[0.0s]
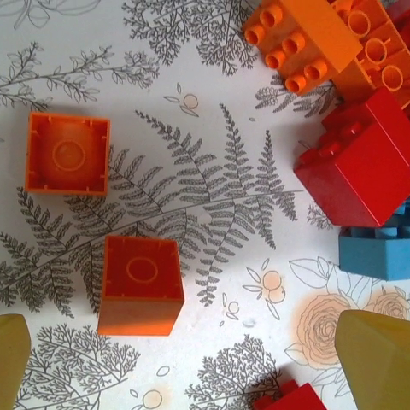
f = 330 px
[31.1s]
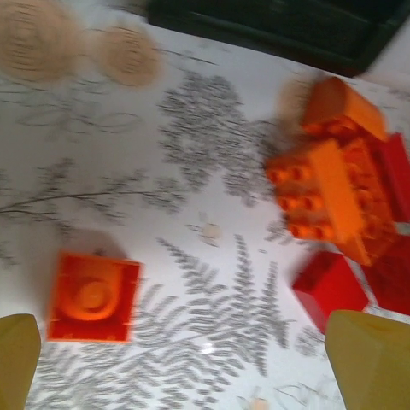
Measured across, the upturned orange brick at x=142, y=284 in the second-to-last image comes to 3 cm.
